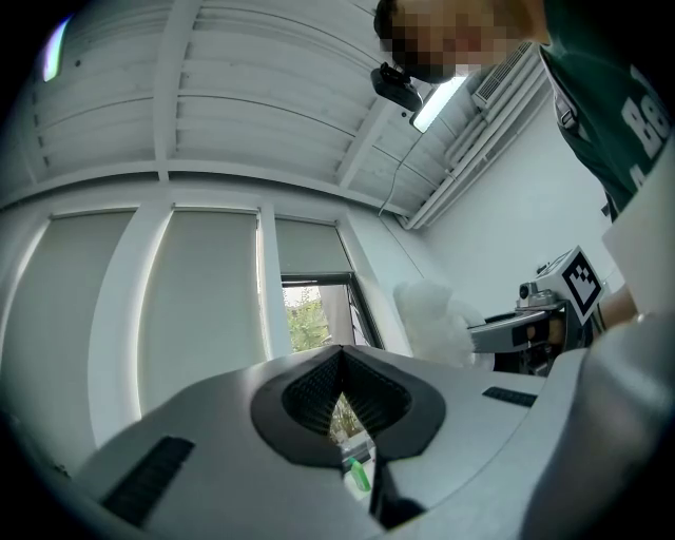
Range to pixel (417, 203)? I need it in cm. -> Looks like 226.0 cm.
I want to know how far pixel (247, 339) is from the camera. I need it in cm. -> 76.4 cm.
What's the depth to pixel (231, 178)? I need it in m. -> It's roughly 1.155 m from the lens.
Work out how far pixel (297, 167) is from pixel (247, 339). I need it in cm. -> Just about 151.0 cm.
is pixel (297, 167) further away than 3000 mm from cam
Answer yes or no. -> No.
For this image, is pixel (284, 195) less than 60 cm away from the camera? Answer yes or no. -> No.
